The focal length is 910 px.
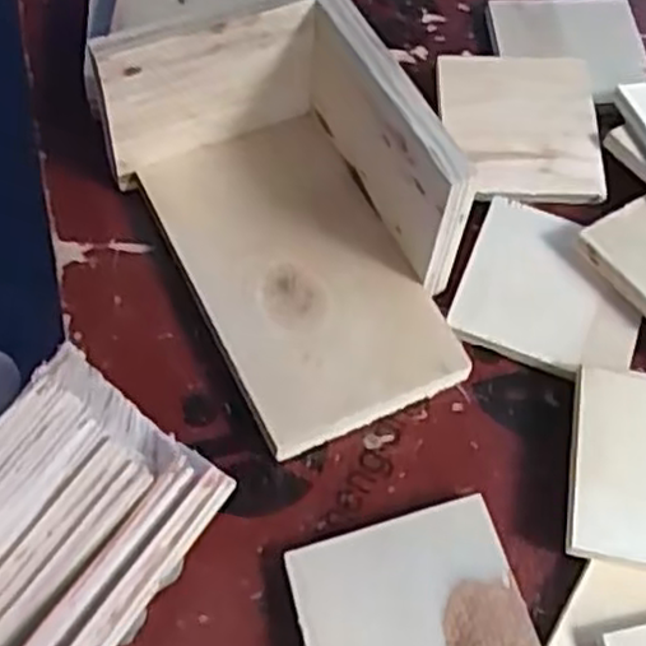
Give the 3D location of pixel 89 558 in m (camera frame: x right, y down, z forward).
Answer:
(-0.071, 0.072, 0.279)

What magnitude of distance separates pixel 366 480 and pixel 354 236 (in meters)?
0.126

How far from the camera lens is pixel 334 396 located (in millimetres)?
407

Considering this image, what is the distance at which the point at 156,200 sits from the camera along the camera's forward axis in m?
0.464

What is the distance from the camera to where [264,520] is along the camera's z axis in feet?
1.320

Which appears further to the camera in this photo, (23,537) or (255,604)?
(255,604)

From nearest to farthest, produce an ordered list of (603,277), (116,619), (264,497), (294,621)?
(116,619) < (294,621) < (264,497) < (603,277)

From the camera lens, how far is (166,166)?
46.8cm

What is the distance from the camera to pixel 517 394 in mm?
440

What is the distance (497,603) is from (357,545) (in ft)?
0.204

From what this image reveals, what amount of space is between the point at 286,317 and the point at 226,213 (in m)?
0.068

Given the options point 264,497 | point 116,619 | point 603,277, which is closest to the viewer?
point 116,619

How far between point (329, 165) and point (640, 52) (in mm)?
207

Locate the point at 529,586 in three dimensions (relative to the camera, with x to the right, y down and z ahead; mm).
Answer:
(89, 114, 392)

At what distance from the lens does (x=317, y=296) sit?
1.461 ft

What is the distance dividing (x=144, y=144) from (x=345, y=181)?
105 millimetres

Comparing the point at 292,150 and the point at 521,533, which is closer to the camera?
the point at 521,533

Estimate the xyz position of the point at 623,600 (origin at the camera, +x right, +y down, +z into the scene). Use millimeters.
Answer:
(127, 118, 383)

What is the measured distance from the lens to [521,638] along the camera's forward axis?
1.198ft

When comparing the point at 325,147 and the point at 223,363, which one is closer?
the point at 223,363

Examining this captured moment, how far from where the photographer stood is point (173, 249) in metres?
0.455

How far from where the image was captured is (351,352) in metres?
0.423

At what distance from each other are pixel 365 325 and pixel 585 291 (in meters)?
0.117
